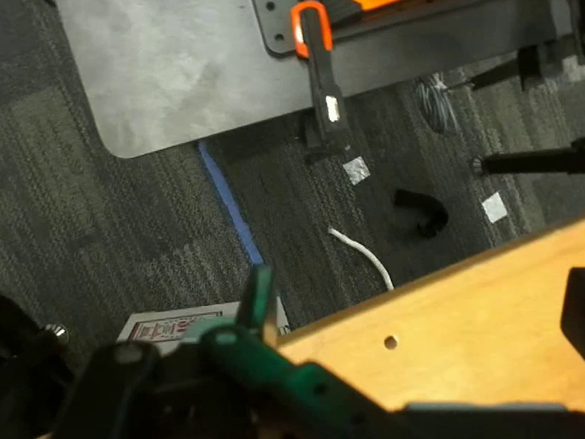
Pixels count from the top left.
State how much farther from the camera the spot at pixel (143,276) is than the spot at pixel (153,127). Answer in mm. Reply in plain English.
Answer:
Something like 740mm.
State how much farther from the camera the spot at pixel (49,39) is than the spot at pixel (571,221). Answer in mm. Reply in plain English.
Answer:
Something like 763mm.
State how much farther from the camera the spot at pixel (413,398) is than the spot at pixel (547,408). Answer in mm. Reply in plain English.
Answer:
Something like 253mm.
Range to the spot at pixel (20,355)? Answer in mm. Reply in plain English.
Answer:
994mm.
